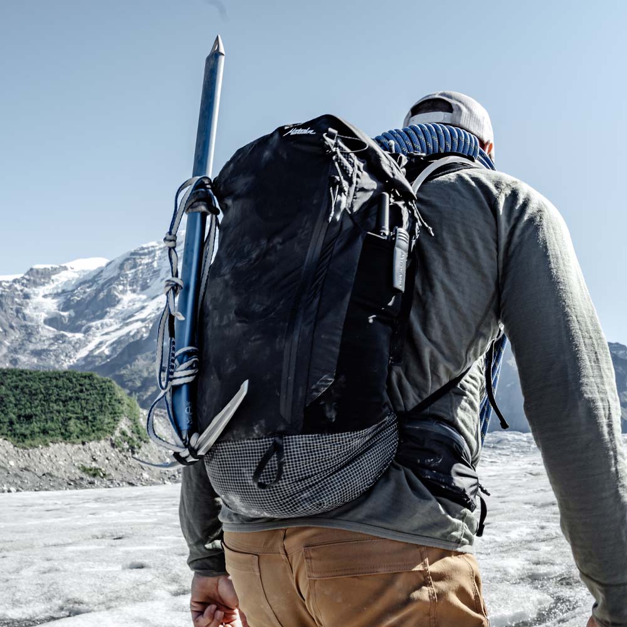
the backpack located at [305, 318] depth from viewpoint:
1.23 metres
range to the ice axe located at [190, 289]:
1.43 metres
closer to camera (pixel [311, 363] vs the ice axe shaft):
pixel [311, 363]
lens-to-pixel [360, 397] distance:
1.23 metres
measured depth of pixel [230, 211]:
1.35 metres
